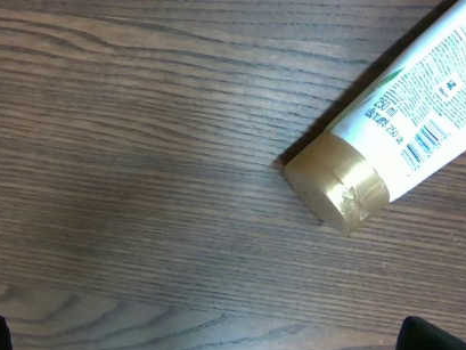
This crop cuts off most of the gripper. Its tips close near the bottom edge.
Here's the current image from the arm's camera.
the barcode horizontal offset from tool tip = 104 mm right
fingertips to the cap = 111 mm
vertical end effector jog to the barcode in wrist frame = 22 mm up
